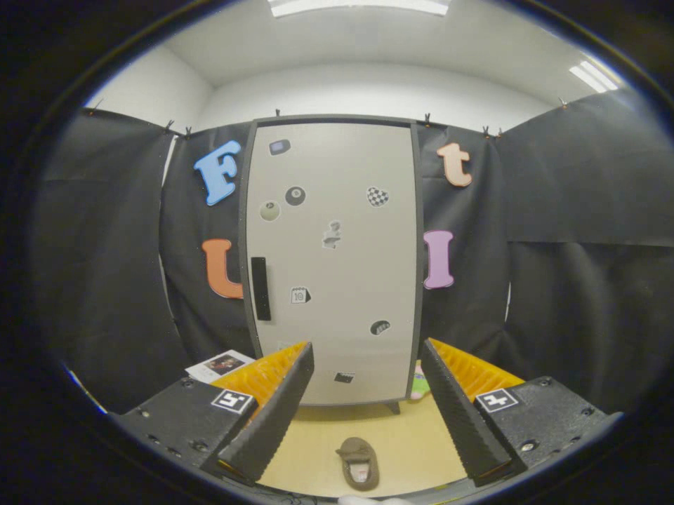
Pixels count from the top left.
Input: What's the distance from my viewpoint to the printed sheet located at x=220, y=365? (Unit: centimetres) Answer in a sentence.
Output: From where the picture was taken, the printed sheet located at x=220, y=365 is about 67.6 cm away.
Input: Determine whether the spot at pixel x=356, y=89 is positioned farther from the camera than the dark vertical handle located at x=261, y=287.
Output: yes
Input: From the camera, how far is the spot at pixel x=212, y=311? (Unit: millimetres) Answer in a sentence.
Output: From the lens, the spot at pixel x=212, y=311 is about 923 mm away.
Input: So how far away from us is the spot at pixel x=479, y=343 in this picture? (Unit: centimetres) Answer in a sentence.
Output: From where the picture was taken, the spot at pixel x=479, y=343 is about 101.0 cm away.
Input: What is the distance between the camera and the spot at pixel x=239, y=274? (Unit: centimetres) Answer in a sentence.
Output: The spot at pixel x=239, y=274 appears at a camera distance of 93.3 cm.
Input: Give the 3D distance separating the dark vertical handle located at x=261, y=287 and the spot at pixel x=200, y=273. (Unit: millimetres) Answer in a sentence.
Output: The distance of the dark vertical handle located at x=261, y=287 from the spot at pixel x=200, y=273 is about 698 mm.
